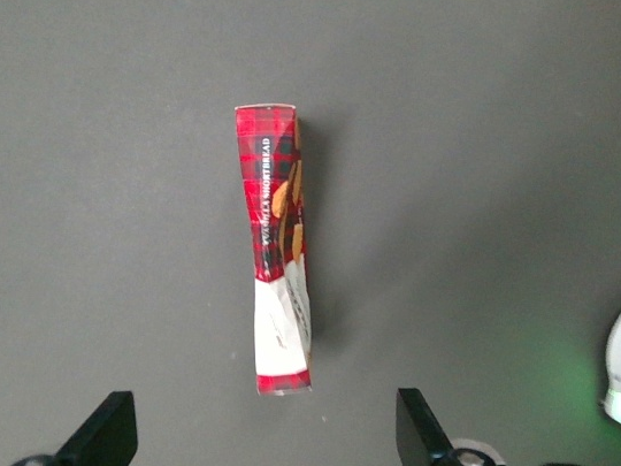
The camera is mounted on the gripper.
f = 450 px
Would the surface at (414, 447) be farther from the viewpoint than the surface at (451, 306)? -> Nope.
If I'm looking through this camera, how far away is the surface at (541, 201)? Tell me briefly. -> Close to 0.424 m.
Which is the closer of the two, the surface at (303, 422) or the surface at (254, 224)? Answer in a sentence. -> The surface at (254, 224) is nearer the lens.
